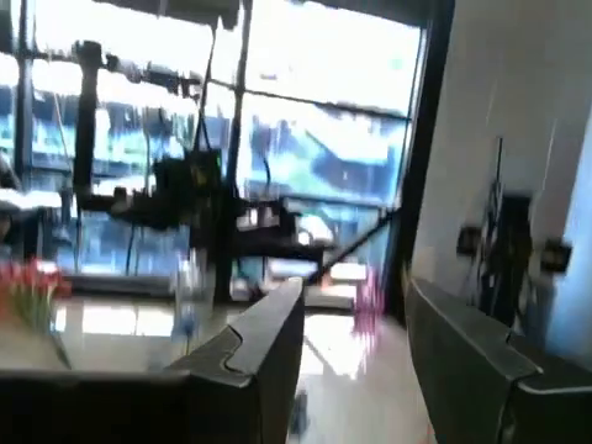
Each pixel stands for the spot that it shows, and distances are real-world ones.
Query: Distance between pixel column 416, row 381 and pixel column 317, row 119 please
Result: Approximately 3.14m.
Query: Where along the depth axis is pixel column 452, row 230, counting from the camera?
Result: Around 3.54m.
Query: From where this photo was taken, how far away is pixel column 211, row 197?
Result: Around 0.63m.
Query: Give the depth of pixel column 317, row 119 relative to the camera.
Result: Depth: 3.50m.
